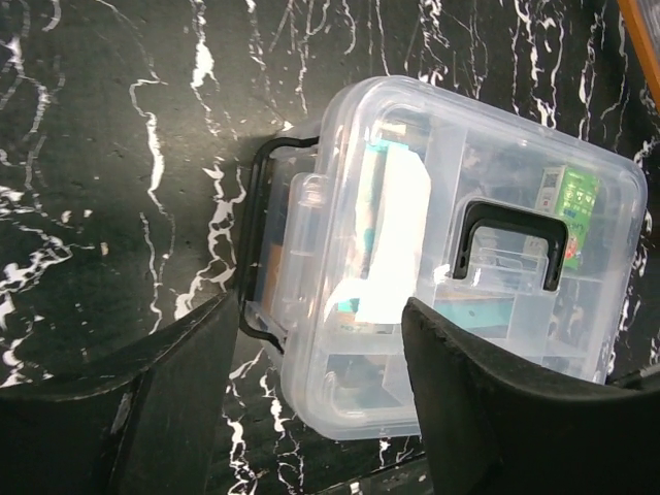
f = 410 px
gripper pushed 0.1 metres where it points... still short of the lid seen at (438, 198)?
nope

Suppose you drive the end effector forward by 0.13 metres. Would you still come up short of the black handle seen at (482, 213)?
nope

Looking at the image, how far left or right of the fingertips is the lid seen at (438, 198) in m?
0.056 right

